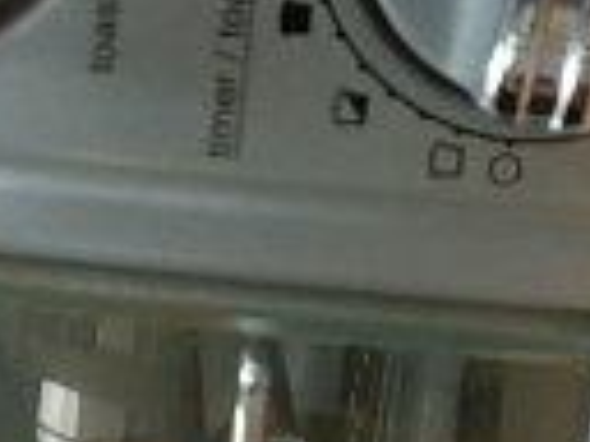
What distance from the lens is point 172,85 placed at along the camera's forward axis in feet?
0.45

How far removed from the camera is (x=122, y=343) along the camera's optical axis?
0.507ft

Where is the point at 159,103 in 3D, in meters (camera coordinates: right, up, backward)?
(-0.013, 0.011, -0.136)

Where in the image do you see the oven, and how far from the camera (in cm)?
[265, 218], 14.0 cm

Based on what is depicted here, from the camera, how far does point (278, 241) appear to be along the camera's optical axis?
0.460 feet

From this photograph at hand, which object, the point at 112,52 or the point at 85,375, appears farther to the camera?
the point at 85,375

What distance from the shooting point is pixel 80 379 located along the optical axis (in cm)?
15.8

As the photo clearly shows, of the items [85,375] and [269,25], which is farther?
[85,375]

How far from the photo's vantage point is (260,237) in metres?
0.14

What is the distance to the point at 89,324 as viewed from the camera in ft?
0.50

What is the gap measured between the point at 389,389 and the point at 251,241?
26 millimetres

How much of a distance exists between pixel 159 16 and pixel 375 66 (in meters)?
0.02

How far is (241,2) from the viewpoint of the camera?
13.3cm

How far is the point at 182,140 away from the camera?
5.40 inches

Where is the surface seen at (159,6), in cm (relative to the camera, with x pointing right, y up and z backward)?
(-1.3, 2.0, -13.3)
